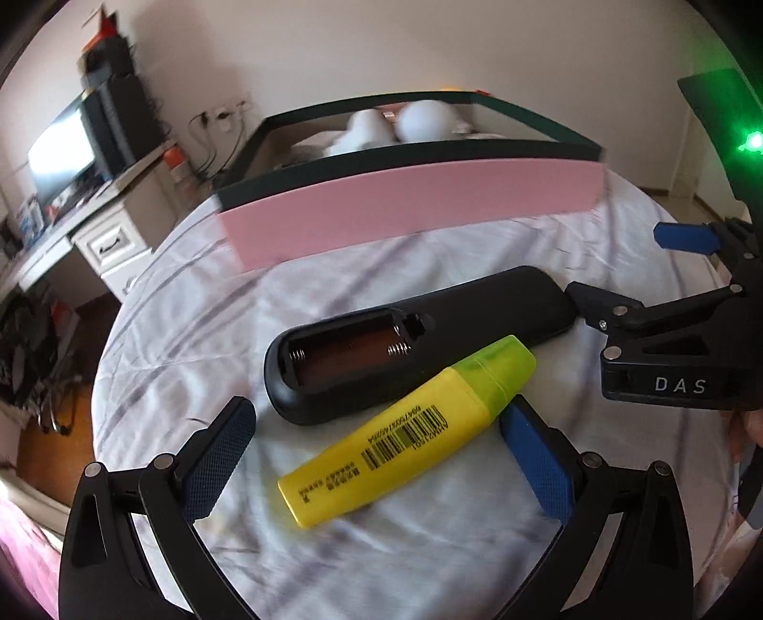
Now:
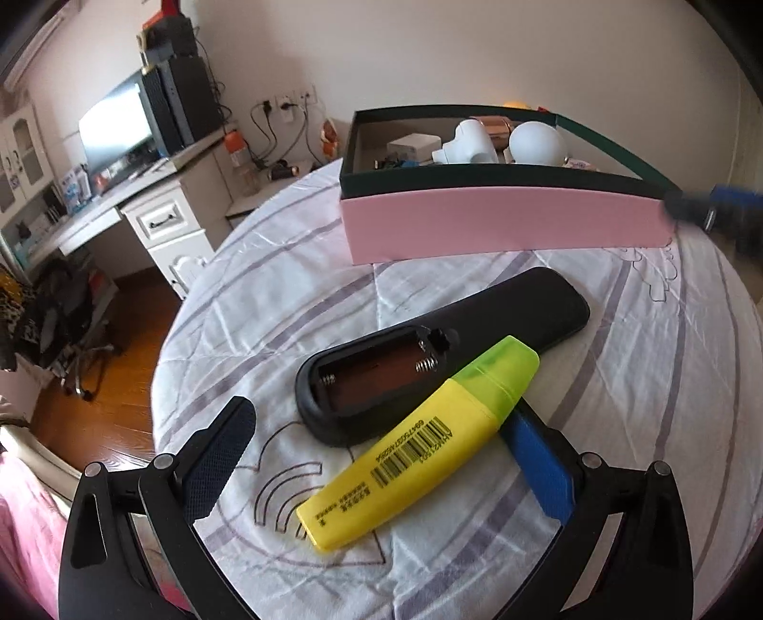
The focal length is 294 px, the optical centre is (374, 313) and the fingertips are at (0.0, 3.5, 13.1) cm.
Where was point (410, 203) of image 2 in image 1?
[293, 203]
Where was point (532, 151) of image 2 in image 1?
[420, 129]
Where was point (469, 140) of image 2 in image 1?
[362, 129]
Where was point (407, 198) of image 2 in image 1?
[291, 198]
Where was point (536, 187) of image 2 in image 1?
[427, 164]
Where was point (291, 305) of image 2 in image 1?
[186, 317]
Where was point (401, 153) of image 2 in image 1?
[305, 154]
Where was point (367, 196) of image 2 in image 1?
[248, 203]
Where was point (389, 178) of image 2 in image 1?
[272, 180]
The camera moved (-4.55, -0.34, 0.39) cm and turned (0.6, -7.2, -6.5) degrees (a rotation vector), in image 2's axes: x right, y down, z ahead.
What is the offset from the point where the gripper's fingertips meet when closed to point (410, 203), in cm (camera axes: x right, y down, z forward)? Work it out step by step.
Match in image 1: (293, 203)
Lens distortion: too large to triangulate
Depth ≈ 15.1 cm
Right of the camera ≈ 1.9 cm
Down from the camera ≈ -5.9 cm
Offset = (right, down, depth) − fingertips = (1.9, -5.9, 15.1) − (0.0, 3.5, 13.1) = (1.9, -9.4, 2.0) cm
Would the fingertips close on that exact spot? no
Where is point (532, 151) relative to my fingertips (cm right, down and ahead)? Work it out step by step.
Match in image 1: (420, 129)
Lens distortion: too large to triangulate
Depth ≈ 17.0 cm
Right of the camera ≈ 11.7 cm
Down from the camera ≈ -12.0 cm
Offset = (right, down, depth) − fingertips = (11.7, -12.0, 17.0) − (0.0, 3.5, 13.1) = (11.7, -15.5, 3.9) cm
Would the fingertips close on that exact spot? no
